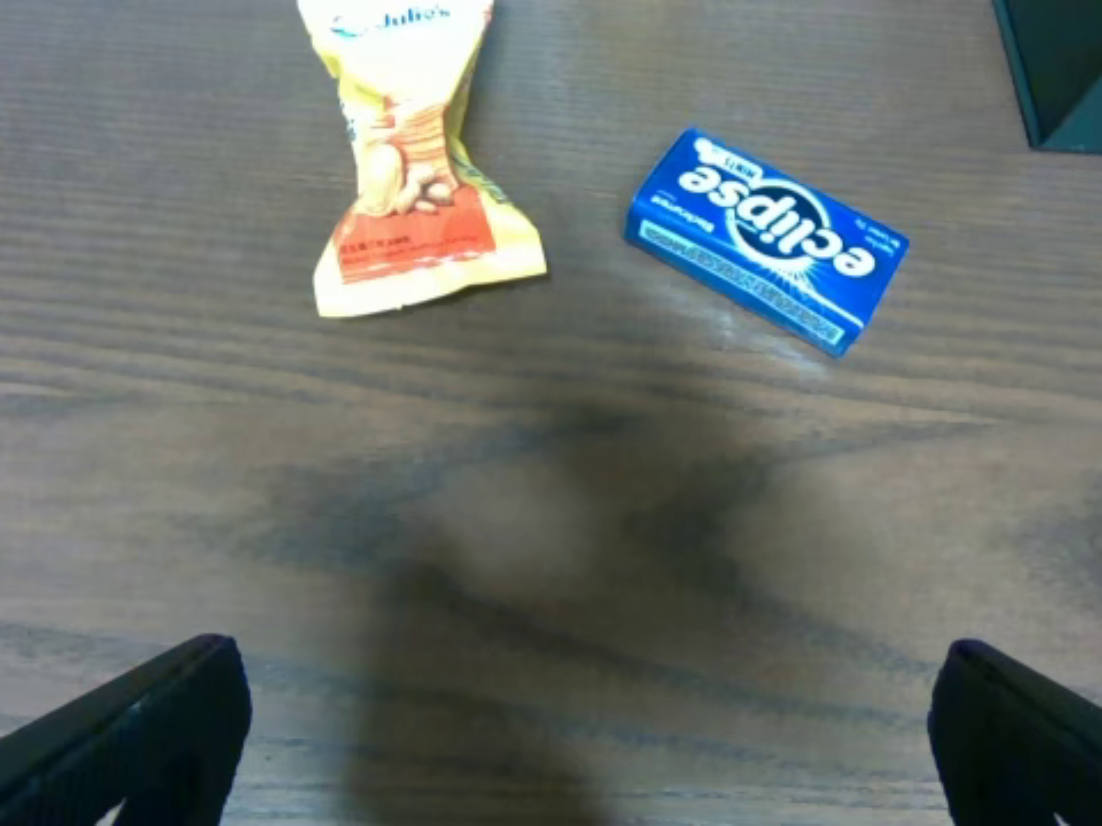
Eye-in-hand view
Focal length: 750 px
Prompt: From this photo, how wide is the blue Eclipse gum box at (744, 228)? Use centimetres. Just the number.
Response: 3.8

